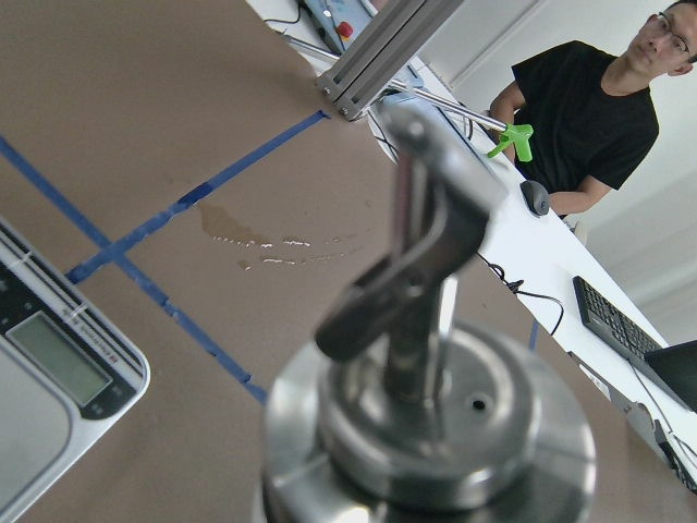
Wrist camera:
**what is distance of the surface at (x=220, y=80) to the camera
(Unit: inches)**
20.5 inches

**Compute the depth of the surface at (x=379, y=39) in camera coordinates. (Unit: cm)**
56.8 centimeters

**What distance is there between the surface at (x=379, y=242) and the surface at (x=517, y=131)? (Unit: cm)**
72.1 centimeters

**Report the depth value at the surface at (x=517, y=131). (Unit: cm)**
113.0 centimeters

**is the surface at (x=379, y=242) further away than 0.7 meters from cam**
No

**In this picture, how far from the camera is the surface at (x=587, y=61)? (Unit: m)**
1.627 meters

